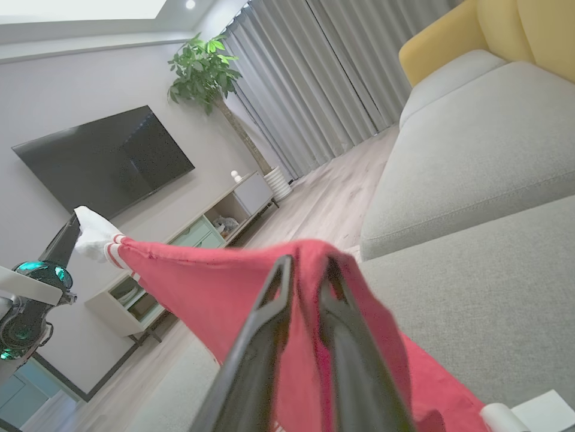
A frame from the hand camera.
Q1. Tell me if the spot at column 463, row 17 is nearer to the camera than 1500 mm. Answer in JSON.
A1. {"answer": false}

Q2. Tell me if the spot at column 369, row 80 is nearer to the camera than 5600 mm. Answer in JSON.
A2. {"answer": true}

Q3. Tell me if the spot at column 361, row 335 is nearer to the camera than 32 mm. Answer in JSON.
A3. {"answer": false}

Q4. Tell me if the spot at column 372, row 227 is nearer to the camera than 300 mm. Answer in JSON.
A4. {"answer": false}

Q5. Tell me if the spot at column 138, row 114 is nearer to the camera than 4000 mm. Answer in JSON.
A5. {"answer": true}

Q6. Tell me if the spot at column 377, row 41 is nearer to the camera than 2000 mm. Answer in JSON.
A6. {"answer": false}

